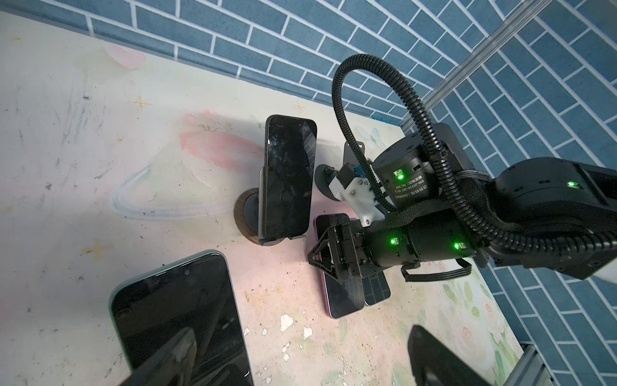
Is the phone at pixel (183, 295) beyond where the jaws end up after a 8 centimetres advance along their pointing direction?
nope

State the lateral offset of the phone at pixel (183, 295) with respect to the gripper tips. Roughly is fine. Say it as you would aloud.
left: eight centimetres

